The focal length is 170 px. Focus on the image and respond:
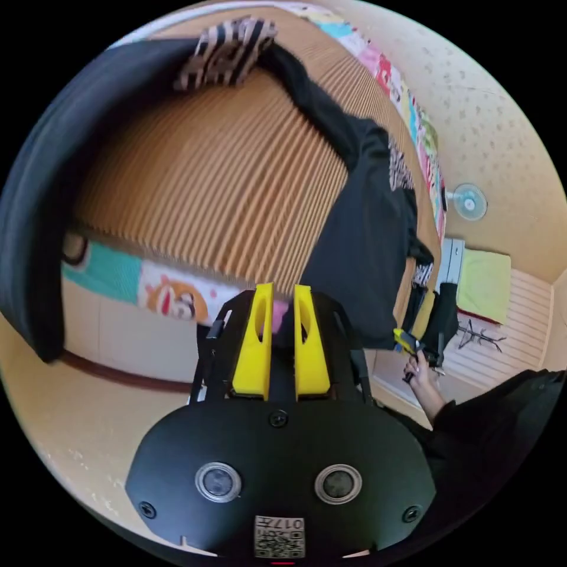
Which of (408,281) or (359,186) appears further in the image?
(408,281)

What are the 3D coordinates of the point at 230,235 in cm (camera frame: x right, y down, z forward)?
(-7.4, -7.1, 20.3)

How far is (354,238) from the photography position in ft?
1.07

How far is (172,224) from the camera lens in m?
0.16

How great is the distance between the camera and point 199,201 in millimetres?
168

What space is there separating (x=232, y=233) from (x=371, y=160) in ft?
1.33

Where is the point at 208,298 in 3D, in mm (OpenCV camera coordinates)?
(-111, 12, 218)

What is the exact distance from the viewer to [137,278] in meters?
0.16

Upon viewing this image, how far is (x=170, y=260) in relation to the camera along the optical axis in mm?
173

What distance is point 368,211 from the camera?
0.34m

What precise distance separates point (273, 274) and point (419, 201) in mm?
898

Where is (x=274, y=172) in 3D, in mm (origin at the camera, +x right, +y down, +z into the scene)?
(-19, -175, 211)

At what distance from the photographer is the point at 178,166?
13.8 cm

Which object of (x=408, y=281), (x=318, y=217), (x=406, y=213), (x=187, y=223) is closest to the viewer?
(x=187, y=223)

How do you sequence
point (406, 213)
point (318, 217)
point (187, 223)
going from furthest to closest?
point (406, 213), point (318, 217), point (187, 223)

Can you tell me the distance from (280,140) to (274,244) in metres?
0.17

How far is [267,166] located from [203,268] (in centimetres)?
17.1

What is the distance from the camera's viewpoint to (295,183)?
23.6 cm

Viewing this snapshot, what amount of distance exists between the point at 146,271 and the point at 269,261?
172mm

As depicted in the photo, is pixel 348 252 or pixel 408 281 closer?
pixel 348 252

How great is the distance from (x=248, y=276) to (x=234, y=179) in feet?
0.45

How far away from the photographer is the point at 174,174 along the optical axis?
13.9 cm

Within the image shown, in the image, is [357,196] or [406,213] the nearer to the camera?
[357,196]
